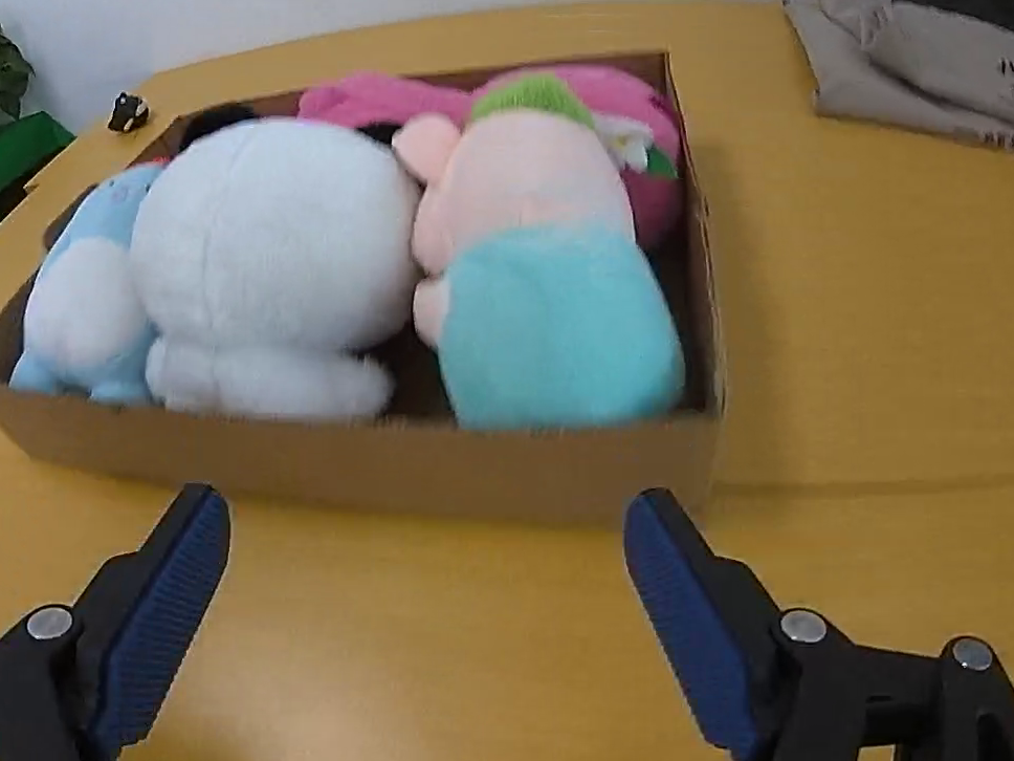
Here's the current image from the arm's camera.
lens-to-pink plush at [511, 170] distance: 10.3 inches.
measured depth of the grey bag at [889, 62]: 18.8 inches.
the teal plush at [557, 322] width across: 3.5 inches.
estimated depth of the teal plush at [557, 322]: 9.1 inches.
